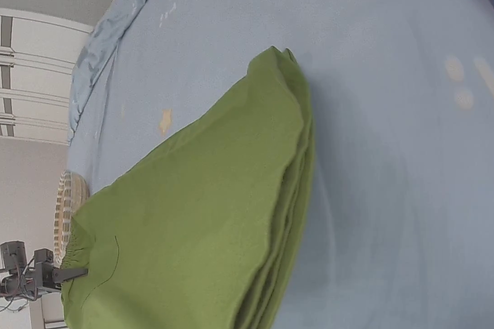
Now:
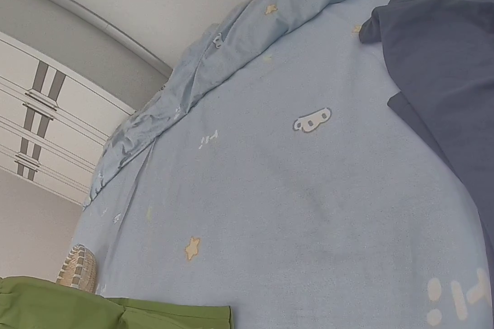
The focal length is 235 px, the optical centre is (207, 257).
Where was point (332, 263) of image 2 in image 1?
[318, 68]
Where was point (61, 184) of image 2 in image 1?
[43, 130]
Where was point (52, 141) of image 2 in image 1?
[19, 88]
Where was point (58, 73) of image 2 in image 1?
[4, 18]
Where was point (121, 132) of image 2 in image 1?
[85, 51]
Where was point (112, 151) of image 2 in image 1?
[80, 73]
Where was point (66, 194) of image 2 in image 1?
[51, 139]
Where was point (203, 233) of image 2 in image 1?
[173, 101]
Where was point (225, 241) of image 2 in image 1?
[196, 96]
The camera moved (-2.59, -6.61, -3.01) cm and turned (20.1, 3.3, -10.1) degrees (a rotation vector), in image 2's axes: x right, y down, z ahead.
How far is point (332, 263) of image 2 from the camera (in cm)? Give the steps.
In image 1: (318, 68)
Lens distortion: too large to triangulate
Estimated depth ≈ 18.7 cm
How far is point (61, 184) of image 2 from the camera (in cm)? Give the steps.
In image 1: (43, 130)
Lens distortion: too large to triangulate
Estimated depth ≈ 207.4 cm
